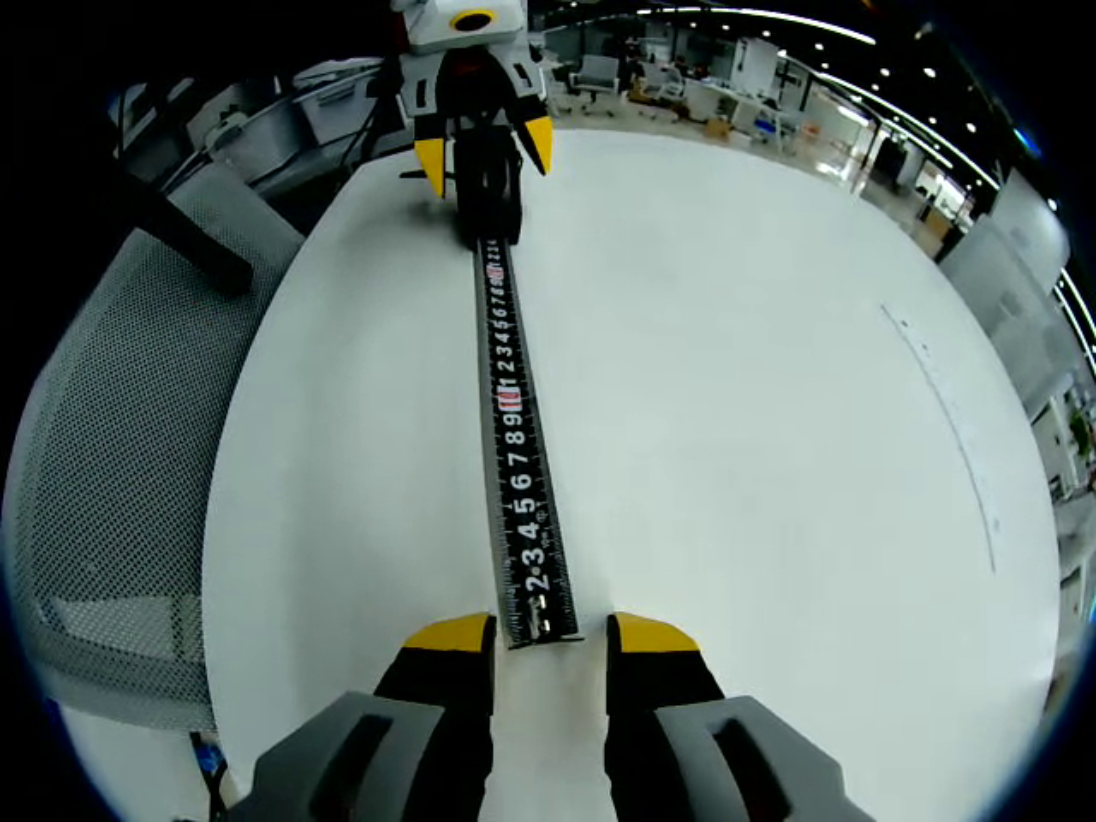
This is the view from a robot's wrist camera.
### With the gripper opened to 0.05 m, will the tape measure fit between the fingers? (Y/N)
Y

